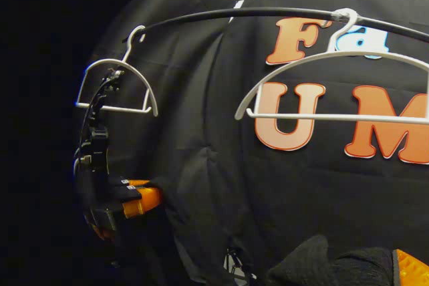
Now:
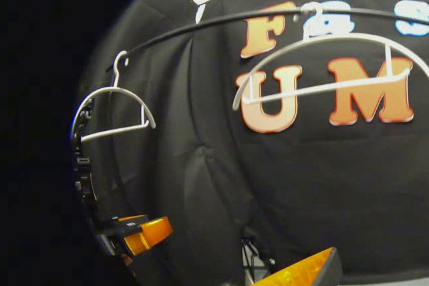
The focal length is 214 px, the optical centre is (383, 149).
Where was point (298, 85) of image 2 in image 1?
[318, 105]
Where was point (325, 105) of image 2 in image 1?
[343, 134]
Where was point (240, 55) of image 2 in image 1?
[265, 61]
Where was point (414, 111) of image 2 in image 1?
out of view
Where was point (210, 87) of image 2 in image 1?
[228, 87]
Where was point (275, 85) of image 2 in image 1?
[295, 101]
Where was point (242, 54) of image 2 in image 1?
[268, 61]
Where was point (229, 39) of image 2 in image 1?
[259, 42]
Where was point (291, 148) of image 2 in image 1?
[299, 171]
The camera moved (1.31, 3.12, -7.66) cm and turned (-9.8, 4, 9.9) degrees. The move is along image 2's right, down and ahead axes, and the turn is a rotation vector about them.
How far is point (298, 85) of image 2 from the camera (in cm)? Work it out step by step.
In image 1: (318, 105)
Lens distortion: too large to triangulate
Estimated depth ≈ 87.8 cm
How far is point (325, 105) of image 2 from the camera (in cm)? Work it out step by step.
In image 1: (343, 134)
Lens distortion: too large to triangulate
Estimated depth ≈ 90.2 cm
